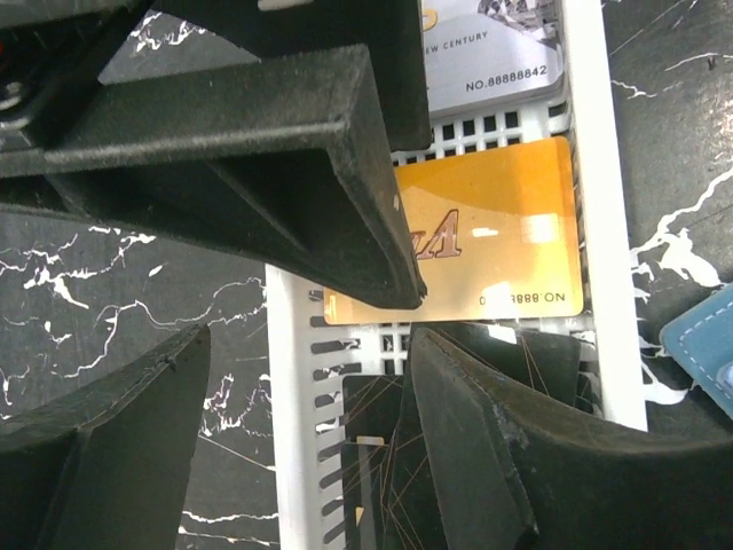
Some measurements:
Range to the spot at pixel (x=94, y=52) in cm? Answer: 8.6cm
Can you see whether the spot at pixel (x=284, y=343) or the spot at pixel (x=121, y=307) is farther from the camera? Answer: The spot at pixel (x=121, y=307)
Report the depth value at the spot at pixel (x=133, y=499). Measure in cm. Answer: 8.5cm
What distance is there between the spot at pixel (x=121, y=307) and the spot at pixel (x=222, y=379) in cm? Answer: 7.8cm
